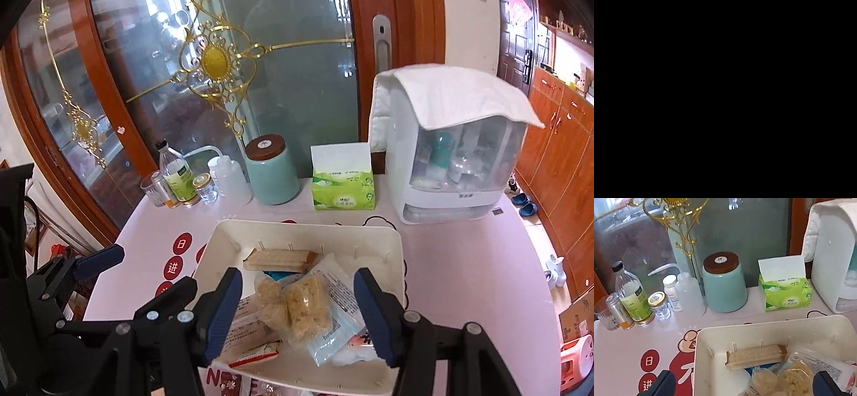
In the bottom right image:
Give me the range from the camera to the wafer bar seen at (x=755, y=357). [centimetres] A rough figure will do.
37 centimetres
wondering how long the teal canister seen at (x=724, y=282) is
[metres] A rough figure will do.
0.16 metres
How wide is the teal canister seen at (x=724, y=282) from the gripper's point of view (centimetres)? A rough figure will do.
10 centimetres
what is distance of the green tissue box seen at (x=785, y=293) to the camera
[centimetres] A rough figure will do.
45 centimetres
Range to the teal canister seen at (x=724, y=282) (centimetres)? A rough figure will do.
43 centimetres
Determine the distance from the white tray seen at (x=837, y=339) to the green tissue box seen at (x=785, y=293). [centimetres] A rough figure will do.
17 centimetres
